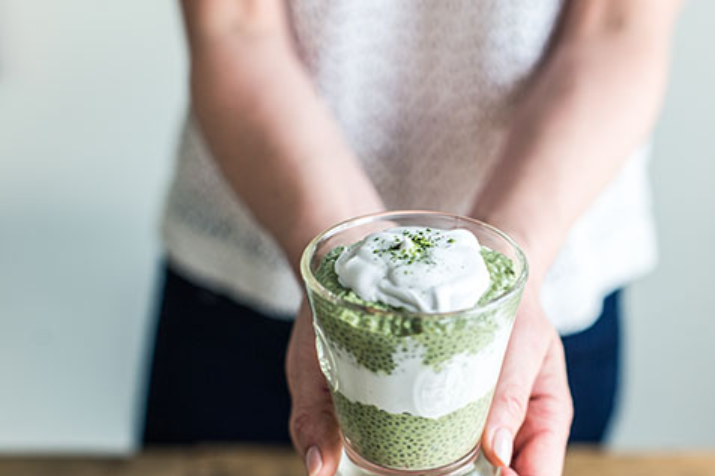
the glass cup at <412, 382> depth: 56 cm.
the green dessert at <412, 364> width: 7 cm.
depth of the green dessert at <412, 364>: 55 cm.
